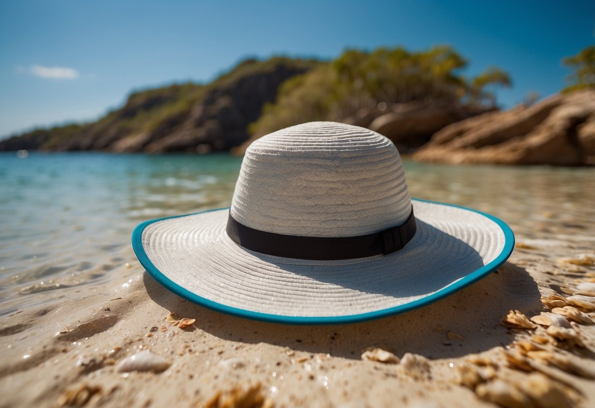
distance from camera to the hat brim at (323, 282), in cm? It's about 37.0 cm away.
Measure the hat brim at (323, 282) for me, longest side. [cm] That's around 37.2 cm.
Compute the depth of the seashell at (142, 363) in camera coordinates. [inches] That's 12.5 in.
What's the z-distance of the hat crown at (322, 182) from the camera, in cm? I'd say 38.8 cm.
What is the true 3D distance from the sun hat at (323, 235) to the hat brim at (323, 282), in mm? They're about 50 mm apart.
